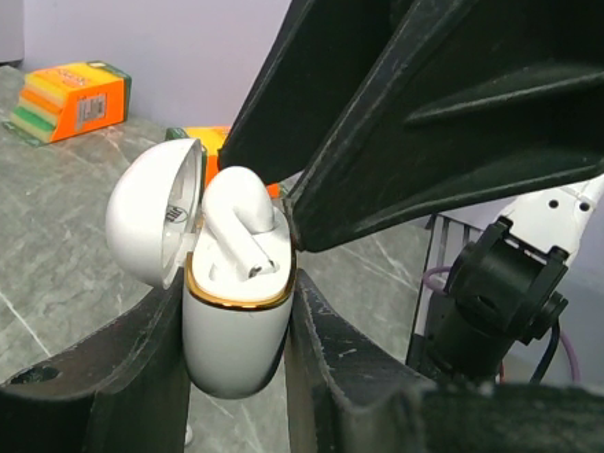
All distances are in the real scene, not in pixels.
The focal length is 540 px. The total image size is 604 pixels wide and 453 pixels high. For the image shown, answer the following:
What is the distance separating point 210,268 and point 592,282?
2.452 ft

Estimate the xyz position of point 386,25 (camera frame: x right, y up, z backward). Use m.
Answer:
(0.025, 0.060, -0.162)

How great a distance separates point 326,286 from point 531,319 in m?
0.215

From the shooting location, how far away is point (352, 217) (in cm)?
12.1

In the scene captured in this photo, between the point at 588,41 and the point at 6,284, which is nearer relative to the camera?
the point at 588,41

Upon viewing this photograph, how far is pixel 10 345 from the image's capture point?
0.405m

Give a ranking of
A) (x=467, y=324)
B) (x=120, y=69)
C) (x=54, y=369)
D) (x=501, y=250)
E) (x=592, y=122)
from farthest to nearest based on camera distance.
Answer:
(x=120, y=69), (x=467, y=324), (x=501, y=250), (x=592, y=122), (x=54, y=369)

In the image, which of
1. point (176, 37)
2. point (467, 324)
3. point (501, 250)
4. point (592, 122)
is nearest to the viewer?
point (592, 122)

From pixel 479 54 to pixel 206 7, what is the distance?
69.8 centimetres

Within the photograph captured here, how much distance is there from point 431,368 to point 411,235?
0.245 meters

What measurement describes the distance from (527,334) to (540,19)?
376 millimetres

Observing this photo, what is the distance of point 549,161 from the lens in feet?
0.441

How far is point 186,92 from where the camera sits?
80.8 centimetres

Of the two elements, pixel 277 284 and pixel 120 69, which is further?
pixel 120 69

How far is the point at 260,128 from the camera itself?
0.153 meters

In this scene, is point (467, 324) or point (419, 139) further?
point (467, 324)

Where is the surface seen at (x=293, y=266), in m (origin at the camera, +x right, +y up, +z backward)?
(-0.002, -0.009, -0.123)

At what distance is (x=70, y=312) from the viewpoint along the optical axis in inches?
17.69

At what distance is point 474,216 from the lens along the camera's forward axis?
773 millimetres

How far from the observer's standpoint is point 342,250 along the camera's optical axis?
25.38 inches

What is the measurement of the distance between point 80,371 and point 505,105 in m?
0.102

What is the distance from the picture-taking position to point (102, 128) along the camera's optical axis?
2.396ft

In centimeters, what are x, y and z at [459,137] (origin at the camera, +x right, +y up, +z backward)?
(3.6, 2.0, -12.6)
